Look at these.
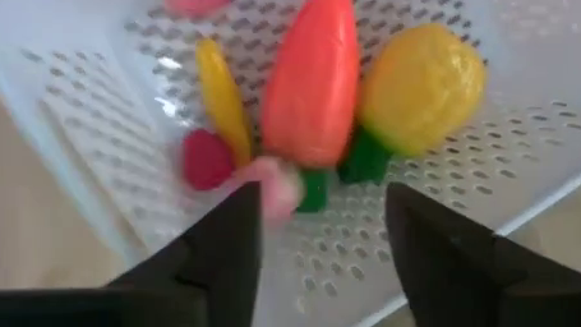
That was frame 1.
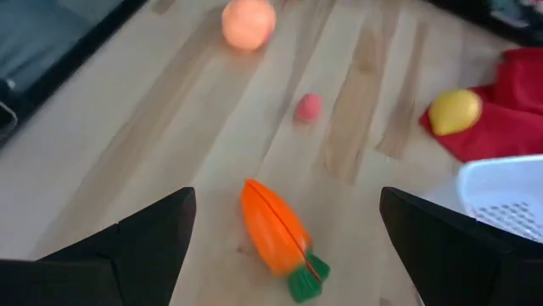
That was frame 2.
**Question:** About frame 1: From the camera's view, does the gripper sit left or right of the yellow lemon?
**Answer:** left

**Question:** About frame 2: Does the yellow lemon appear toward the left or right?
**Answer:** right

